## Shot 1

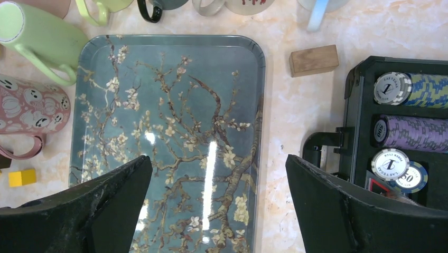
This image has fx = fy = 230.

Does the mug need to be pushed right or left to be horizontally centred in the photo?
right
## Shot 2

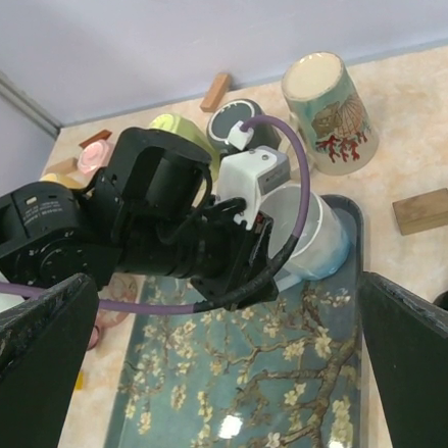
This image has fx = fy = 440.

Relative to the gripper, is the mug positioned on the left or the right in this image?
right
